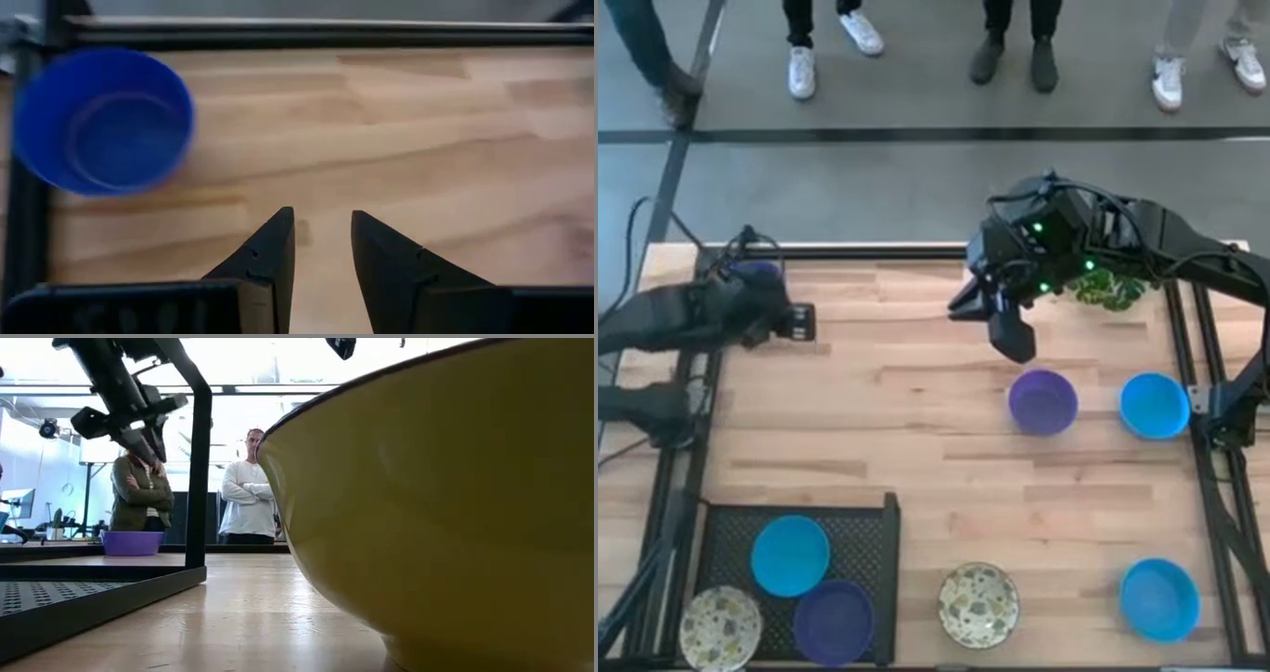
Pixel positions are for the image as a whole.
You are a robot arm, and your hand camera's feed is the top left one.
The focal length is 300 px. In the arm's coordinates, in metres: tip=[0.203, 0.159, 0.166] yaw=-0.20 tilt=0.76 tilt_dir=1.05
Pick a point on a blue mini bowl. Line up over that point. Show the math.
Blue mini bowl: pixel (103, 121)
Going straight down, the gripper lands at: (258, 258)
Offset right in the image ≈ -0.142 m
Offset up in the image ≈ 0.112 m
Image right, in the arm's axes = (cos(yaw), sin(yaw)) = (cos(-0.20), sin(-0.20)) = (0.980, -0.199)
Image up, in the arm's axes = (-sin(yaw), cos(yaw)) = (0.199, 0.980)
Move = offset right × image right + offset up × image up = -0.142 × (0.980, -0.199) + 0.112 × (0.199, 0.980) = (-0.117, 0.138) m
New position = tip + move = (0.203, 0.159) + (-0.117, 0.138) = (0.086, 0.297) m
Length of the move = √((-0.117)² + 0.138²) = 0.181 m
Lined up already (within 0.02 m)? 0.181 ≥ 0.02, so no
